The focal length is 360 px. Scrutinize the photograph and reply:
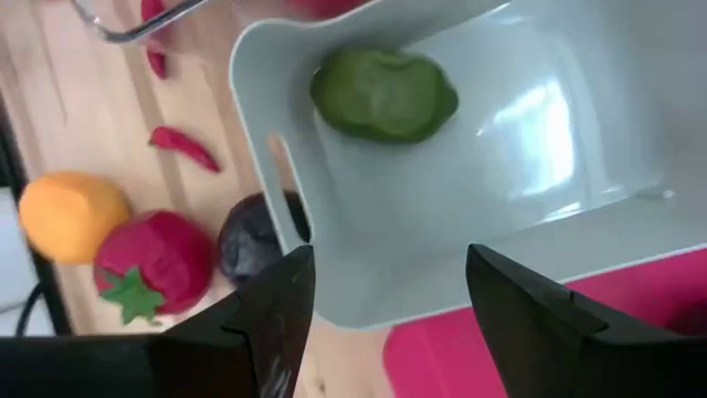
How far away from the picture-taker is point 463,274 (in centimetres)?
16.9

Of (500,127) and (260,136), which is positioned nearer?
(260,136)

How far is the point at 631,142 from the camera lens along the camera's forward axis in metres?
0.187

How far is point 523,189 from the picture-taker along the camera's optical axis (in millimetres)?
202

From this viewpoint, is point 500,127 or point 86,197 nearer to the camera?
point 500,127

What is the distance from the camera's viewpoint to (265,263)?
18.5 cm

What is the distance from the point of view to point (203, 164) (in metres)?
0.247

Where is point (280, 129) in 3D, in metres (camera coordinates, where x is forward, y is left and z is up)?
(0.179, 0.039, 0.036)

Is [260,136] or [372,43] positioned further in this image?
[372,43]

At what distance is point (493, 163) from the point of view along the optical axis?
8.10 inches

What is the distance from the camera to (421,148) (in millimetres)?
215

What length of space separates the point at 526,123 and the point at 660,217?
79 mm

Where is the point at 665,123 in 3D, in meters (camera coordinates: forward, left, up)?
(0.176, -0.152, 0.039)

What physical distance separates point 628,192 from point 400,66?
5.39 inches

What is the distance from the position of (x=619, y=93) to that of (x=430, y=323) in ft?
0.540

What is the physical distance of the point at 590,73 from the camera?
191 mm

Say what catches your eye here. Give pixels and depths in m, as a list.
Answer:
- grey bin (530,144): 0.200 m
